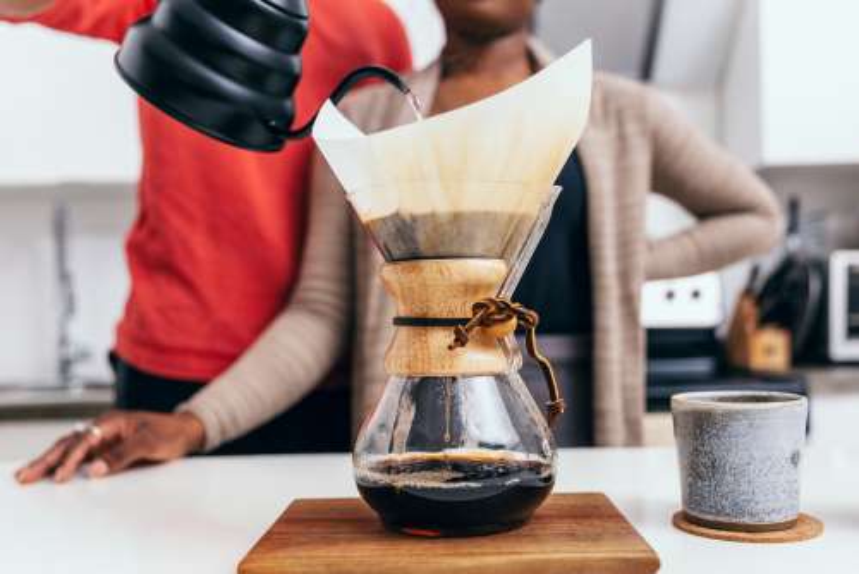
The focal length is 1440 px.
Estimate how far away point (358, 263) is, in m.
1.605
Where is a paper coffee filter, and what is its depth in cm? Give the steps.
Pixel: (464, 162)
Opposite edges: (354, 203), (588, 110)
Size in the image = √((588 - 354)² + (203 - 110)²) = 252 px
Physical size ≈ 15.5 cm
Distance = focal length · physical size / size in the image = 1440 · 15.5 / 252 = 88.6 cm
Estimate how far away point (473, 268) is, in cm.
88.5
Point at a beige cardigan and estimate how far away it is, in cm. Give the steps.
Pixel: (614, 244)
Opposite edges: (186, 404), (753, 177)
Size in the image = √((753 - 186)² + (404 - 177)²) = 611 px
Physical size ≈ 68.7 cm
Distance = focal length · physical size / size in the image = 1440 · 68.7 / 611 = 161.9 cm
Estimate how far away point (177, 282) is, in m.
1.723
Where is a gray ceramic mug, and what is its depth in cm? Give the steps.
Pixel: (739, 457)
Opposite edges: (729, 392), (753, 530)
Size in the image = √((753 - 729)² + (530 - 392)²) = 140 px
Physical size ≈ 8.9 cm
Distance = focal length · physical size / size in the image = 1440 · 8.9 / 140 = 91.5 cm
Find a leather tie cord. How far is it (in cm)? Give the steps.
Pixel: (504, 325)
Opposite edges: (478, 301), (566, 406)
Size in the image = √((566 - 478)² + (406 - 301)²) = 137 px
Physical size ≈ 8.3 cm
Distance = focal length · physical size / size in the image = 1440 · 8.3 / 137 = 87.2 cm
